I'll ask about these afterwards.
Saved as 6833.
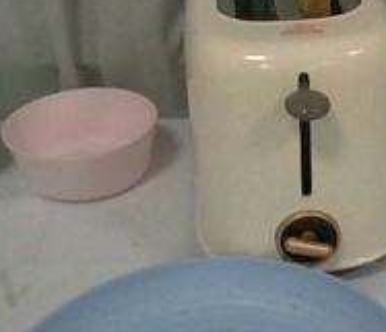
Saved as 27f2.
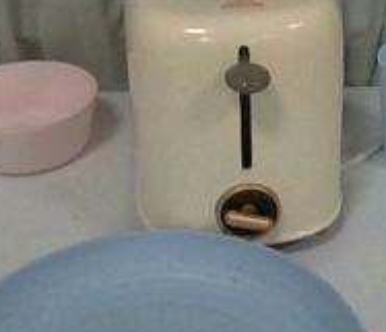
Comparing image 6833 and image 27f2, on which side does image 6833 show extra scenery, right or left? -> Left.
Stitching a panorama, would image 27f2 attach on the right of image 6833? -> Yes.
